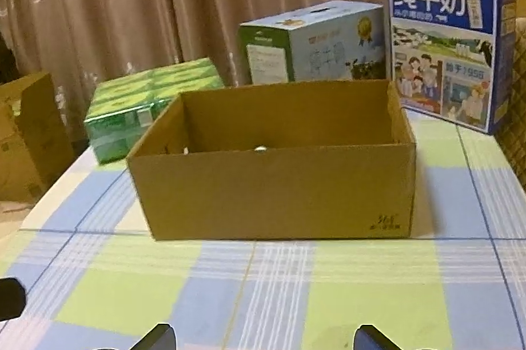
Please work out how wide the open brown cardboard box is.
A) 13 inches
B) 5 inches
C) 8 inches
A)
What's the 3D distance the checked tablecloth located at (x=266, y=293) to the open brown cardboard box located at (x=282, y=189)?
A) 3 inches
B) 5 inches
B)
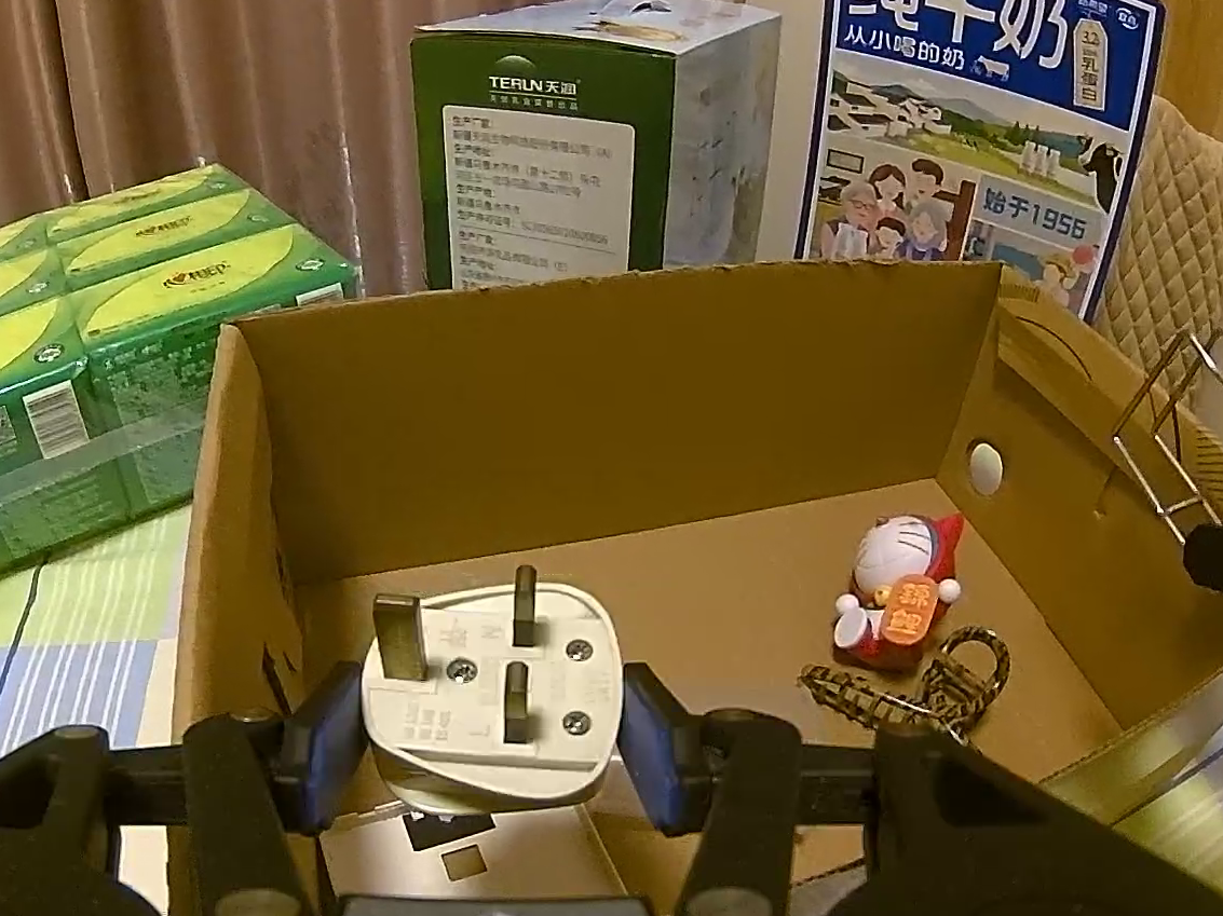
Please work out how wide the white three-pin plug is.
A) 1 inch
B) 3 inches
C) 2 inches
D) 4 inches
C)
What's the 3D distance the woven keychain located at (x=933, y=688) to the blue milk carton located at (x=970, y=120)?
A) 7 inches
B) 1 inch
C) 14 inches
D) 3 inches
C)
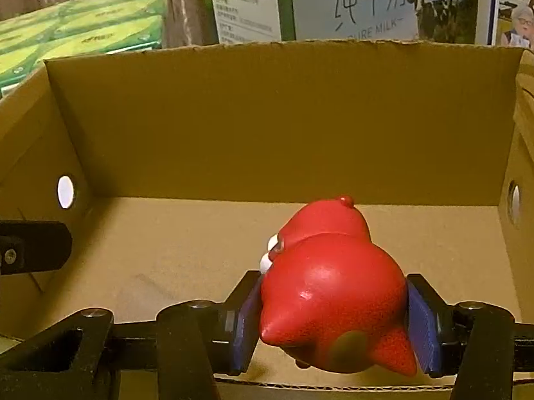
What's the 3D distance the cardboard box located at (x=284, y=115) to the red toy located at (x=333, y=293)?
A) 2 inches
B) 5 inches
C) 8 inches
D) 3 inches
C)
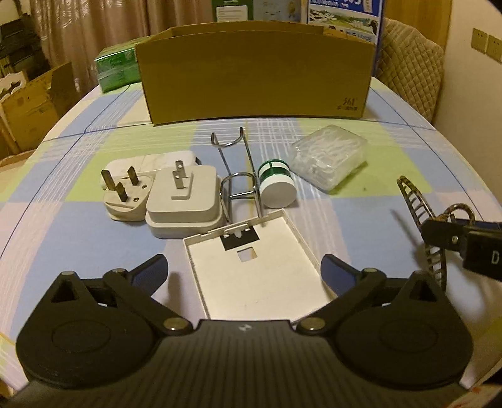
What's the 3D distance the small green-and-white jar located at (x=278, y=185) to the bigger white adapter located at (x=184, y=203)?
A) 1 inch
B) 3 inches
B)
